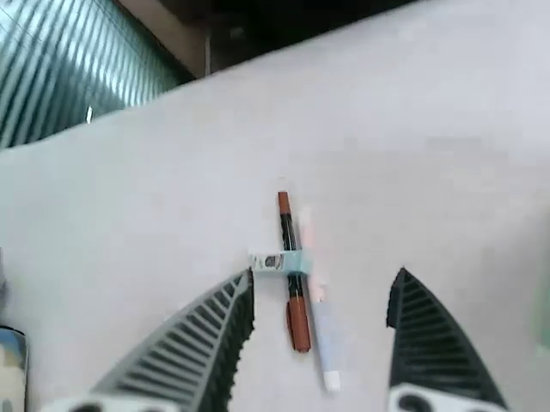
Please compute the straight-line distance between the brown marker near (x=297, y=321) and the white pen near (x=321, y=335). 2.1 centimeters
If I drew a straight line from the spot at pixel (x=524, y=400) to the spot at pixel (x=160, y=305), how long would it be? 29.3 centimeters
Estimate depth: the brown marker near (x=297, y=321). 30.1 centimeters
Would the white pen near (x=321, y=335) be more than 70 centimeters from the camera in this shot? No
